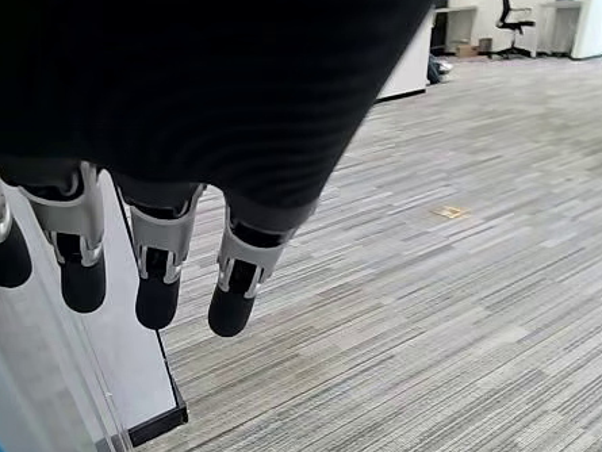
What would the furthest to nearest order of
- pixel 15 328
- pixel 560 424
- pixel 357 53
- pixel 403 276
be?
pixel 403 276
pixel 560 424
pixel 15 328
pixel 357 53

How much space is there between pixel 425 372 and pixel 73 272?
0.89m

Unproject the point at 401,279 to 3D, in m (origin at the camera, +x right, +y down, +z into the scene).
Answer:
(0.267, 0.146, 1.174)

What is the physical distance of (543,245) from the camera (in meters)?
1.29

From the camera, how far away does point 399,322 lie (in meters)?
1.02

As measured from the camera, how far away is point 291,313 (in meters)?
1.07

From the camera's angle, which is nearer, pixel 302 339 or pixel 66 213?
pixel 66 213

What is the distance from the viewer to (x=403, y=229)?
4.700ft

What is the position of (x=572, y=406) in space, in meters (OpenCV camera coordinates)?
(0.508, 0.341, 0.825)

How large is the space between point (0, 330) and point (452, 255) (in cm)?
126.0

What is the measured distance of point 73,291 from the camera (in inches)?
5.05

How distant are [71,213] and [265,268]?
0.05 m

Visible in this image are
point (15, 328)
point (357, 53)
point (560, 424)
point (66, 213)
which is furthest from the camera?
point (560, 424)

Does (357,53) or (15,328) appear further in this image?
(15,328)

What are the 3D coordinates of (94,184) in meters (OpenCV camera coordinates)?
(-0.048, -0.010, 0.098)

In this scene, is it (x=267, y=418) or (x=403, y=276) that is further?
(x=403, y=276)

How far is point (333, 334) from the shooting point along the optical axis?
996 millimetres

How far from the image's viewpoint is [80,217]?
0.340 feet

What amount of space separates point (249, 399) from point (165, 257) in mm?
791

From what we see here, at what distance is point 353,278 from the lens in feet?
3.92

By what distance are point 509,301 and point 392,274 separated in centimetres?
28.1

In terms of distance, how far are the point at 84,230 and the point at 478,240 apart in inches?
53.45

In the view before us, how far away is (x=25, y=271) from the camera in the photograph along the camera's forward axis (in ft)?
0.40
